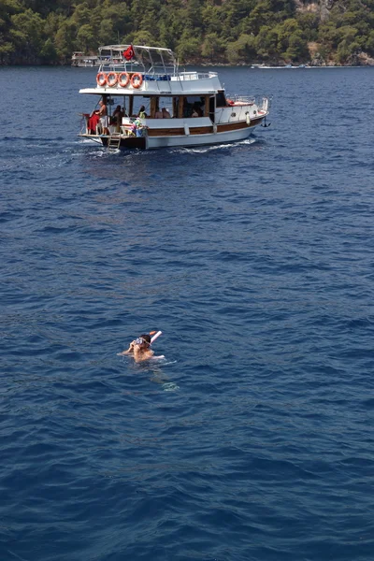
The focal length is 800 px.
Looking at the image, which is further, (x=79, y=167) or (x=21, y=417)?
(x=79, y=167)

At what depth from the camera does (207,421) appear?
17312mm

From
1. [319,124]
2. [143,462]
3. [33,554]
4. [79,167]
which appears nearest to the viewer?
[33,554]

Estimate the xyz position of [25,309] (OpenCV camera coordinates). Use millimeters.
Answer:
(-4720, 835, 23375)

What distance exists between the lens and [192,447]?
16.3 m

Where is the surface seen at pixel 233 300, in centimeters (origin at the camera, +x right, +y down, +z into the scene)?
(140, 61, 2416)

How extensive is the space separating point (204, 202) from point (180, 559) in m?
25.9

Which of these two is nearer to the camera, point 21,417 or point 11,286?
point 21,417

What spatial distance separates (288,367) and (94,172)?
2667 centimetres

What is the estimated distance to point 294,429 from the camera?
56.0 feet

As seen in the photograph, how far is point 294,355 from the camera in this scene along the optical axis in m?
20.5

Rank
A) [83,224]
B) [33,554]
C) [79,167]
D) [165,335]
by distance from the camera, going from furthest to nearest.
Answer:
[79,167] → [83,224] → [165,335] → [33,554]

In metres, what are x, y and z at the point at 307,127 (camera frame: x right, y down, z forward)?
(9.75, -12.41, 64.81)

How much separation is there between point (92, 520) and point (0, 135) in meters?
45.3

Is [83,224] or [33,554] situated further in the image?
[83,224]

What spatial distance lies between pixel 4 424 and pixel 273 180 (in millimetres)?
28608

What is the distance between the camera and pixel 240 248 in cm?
2983

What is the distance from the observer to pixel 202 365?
19.8m

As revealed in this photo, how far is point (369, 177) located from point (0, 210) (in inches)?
809

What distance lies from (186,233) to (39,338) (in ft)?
38.9

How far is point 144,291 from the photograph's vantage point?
81.8ft

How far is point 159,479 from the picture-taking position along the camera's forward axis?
15.3 meters

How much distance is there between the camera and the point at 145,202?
37344mm
